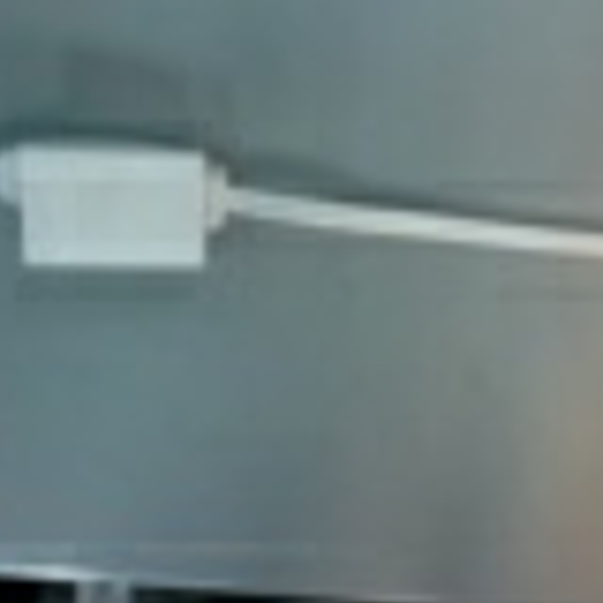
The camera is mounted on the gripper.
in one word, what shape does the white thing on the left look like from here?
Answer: rectangle
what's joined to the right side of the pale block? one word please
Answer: cable
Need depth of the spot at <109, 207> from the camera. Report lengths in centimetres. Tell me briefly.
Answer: Depth: 28.8 centimetres.
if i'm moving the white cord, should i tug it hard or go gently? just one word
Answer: gently
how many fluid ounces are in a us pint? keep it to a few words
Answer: 16 fluid ounces
